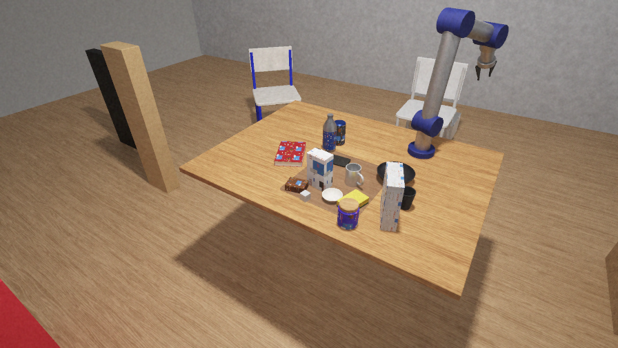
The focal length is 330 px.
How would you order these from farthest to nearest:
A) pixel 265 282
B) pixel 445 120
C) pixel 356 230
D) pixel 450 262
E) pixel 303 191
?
pixel 445 120 > pixel 265 282 > pixel 303 191 > pixel 356 230 > pixel 450 262

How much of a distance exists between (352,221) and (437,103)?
2.317ft

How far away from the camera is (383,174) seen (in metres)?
1.480

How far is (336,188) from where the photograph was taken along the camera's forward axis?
1372mm

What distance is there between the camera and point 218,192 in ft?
8.811

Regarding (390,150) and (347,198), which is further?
(390,150)

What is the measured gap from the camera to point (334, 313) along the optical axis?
180.0 centimetres

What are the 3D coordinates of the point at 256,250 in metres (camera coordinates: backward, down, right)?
(-2.173, 0.509, -0.352)

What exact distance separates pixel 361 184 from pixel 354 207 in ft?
0.781

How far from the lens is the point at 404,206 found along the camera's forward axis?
128.2 centimetres

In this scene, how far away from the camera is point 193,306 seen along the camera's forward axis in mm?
1839

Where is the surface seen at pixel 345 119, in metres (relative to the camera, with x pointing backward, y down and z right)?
(-1.963, -0.326, 0.218)

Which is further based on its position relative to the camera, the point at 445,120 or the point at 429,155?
the point at 445,120

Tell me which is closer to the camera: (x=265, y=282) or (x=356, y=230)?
(x=356, y=230)

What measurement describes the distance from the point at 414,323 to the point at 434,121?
107.6cm

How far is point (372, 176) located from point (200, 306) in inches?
47.88

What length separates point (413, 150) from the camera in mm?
1602

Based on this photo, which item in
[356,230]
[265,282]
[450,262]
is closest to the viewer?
[450,262]

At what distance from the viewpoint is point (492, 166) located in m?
1.546

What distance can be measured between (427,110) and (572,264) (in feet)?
5.006

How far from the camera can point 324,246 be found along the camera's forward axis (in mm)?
2200

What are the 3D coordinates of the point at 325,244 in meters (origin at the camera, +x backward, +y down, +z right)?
(-2.210, 0.480, 0.115)

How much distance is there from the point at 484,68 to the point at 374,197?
2.858ft
